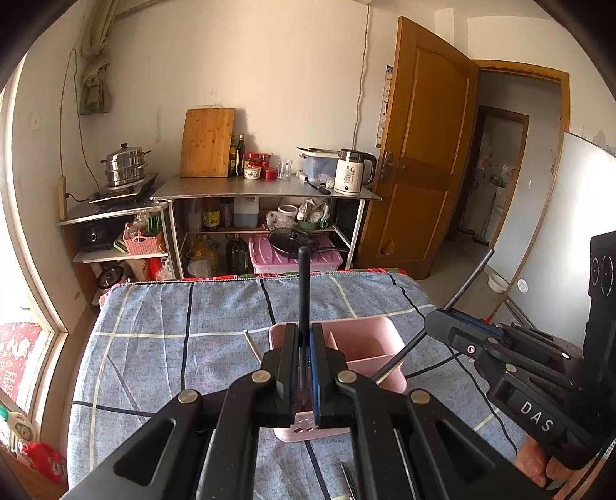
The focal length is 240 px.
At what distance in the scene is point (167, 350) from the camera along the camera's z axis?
34.3 cm

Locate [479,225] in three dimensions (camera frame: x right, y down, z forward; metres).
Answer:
(2.817, -0.714, 3.014)

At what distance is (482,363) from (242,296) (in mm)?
452

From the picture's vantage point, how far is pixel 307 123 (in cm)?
132.5

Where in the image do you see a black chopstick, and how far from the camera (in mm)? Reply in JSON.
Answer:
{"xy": [303, 285], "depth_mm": 112}

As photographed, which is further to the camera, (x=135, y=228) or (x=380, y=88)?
(x=380, y=88)

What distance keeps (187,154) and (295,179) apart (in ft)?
2.313

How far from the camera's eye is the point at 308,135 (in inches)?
54.16

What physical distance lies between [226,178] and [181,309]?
3.604 feet

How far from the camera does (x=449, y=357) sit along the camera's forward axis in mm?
393

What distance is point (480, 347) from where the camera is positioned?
9.7cm

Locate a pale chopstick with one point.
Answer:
(252, 344)

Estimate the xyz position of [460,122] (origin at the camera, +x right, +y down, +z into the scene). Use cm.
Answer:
(109.5, -103.4, 115.8)

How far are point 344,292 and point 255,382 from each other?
0.474m

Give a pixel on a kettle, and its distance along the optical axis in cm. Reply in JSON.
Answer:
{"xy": [352, 171], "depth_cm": 113.1}

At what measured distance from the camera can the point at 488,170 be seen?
2.531 metres

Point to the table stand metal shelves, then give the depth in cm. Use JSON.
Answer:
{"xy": [266, 192], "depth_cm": 109.6}

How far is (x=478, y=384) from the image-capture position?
1.081 ft

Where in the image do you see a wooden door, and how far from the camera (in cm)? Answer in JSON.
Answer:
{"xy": [420, 154], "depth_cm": 125.3}

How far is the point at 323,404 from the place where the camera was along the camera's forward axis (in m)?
0.070

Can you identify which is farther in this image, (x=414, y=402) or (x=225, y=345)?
(x=225, y=345)

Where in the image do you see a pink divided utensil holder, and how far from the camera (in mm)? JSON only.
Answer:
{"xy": [362, 340], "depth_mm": 289}
